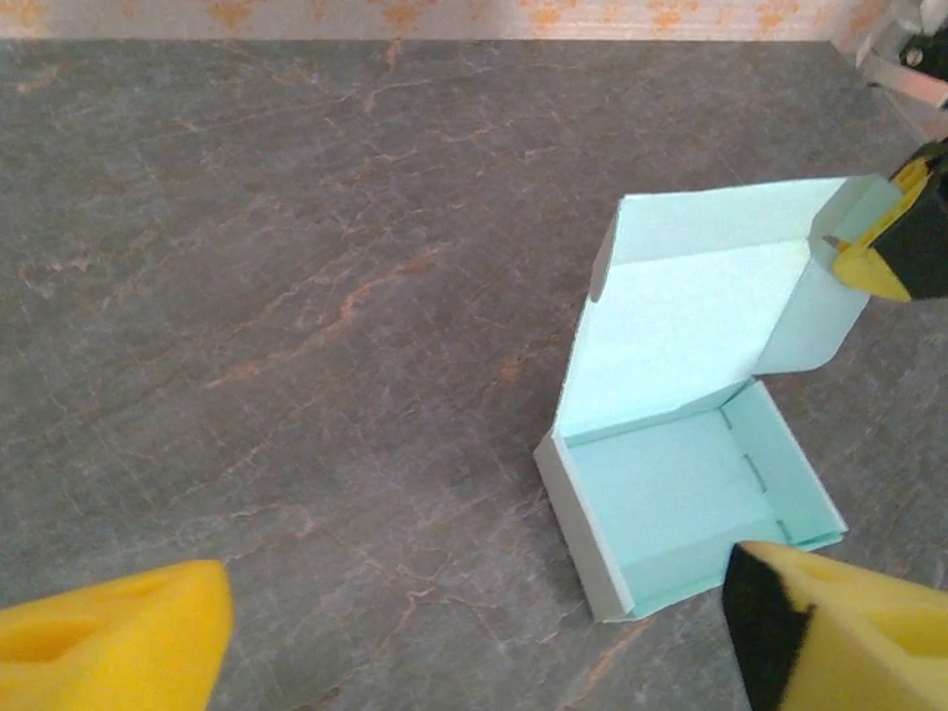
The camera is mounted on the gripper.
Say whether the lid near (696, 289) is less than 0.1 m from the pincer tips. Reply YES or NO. NO
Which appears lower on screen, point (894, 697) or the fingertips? point (894, 697)
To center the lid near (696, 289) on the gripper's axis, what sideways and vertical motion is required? right by 0.109 m, down by 0.023 m
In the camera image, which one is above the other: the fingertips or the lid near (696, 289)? the lid near (696, 289)
